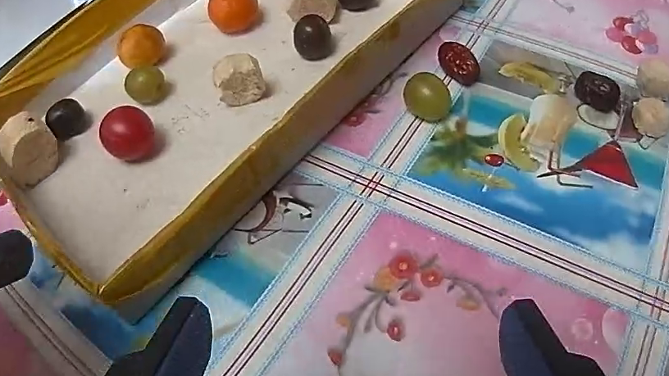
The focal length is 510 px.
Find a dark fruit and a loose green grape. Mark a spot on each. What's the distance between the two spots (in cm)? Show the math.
Dark fruit: at (312, 35), depth ≈ 29.2 cm
Loose green grape: at (426, 96), depth ≈ 25.5 cm
Difference across the image ≈ 7.5 cm
Depth difference = 29.2 − 25.5 = 3.7 cm
Straight-line distance = √(difference across the image² + depth difference²) = √(7.5² + 3.7²) = 8.4 cm
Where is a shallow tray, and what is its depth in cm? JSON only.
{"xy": [157, 277], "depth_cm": 19.5}
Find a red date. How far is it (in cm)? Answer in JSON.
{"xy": [457, 60], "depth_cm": 27.4}
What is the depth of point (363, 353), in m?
0.19
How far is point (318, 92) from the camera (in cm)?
22.9
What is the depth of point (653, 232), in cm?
20.7
